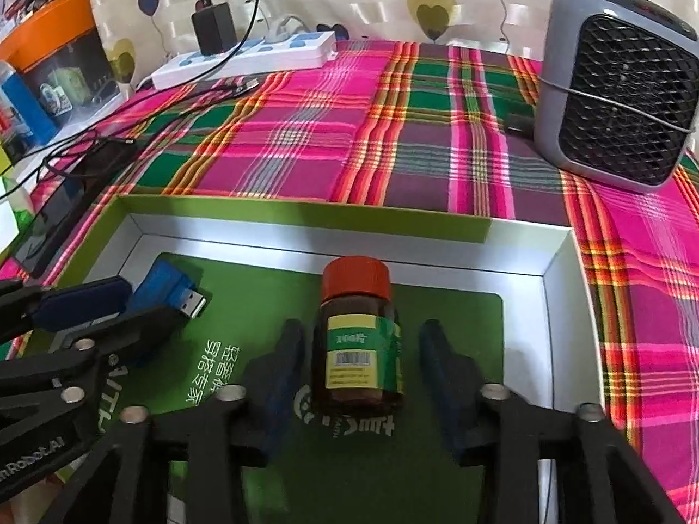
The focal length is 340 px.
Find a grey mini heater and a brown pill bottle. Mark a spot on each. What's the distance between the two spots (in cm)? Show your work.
Grey mini heater: at (623, 74), depth ≈ 12.6 cm
Brown pill bottle: at (356, 376), depth ≈ 9.8 cm
Difference across the image ≈ 20.2 cm
Depth difference = 12.6 - 9.8 = 2.8 cm
Distance = sqrt(difference across the image^2 + depth difference^2) = sqrt(20.2^2 + 2.8^2) = 20.4 cm
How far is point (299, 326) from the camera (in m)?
0.116
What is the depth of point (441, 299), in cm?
14.3
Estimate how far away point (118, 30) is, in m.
0.322
